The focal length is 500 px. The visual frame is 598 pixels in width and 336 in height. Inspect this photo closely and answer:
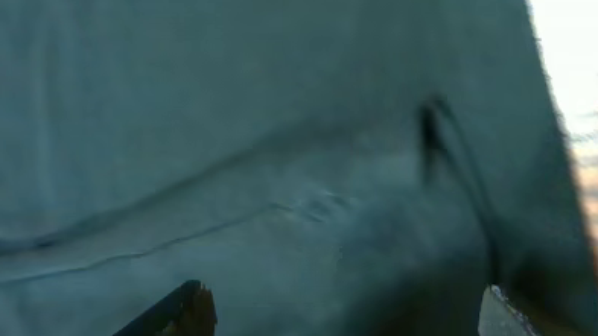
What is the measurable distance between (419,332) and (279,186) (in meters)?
0.061

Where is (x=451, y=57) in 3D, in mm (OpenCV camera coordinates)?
(39, -28, 122)

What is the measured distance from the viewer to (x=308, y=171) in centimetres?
15.4

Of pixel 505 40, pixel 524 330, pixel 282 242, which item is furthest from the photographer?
pixel 282 242

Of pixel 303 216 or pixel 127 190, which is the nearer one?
pixel 303 216

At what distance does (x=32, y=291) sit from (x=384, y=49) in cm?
22.0

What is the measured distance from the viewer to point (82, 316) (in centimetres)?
24.0

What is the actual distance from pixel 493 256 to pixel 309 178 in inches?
2.30

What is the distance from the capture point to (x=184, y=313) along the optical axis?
0.273 feet

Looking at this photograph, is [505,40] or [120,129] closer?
[505,40]

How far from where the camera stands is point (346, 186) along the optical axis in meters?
0.147

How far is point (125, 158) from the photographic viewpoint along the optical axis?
202 mm

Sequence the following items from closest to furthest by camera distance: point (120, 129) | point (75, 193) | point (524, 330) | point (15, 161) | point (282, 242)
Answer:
point (524, 330) → point (282, 242) → point (120, 129) → point (75, 193) → point (15, 161)

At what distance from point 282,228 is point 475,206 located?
6.5 cm

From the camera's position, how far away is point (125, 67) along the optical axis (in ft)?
0.633

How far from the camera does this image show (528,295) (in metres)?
0.123

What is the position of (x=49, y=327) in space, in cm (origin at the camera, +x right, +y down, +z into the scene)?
(-12.0, 7.7, 25.8)

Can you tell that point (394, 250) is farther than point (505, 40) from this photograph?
Yes

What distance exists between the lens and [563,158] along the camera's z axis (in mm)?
112

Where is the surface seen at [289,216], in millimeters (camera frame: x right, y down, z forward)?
(-2, 15, 162)

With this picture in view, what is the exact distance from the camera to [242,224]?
17.4 cm

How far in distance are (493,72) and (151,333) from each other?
0.094 m

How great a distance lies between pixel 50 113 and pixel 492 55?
7.47 inches
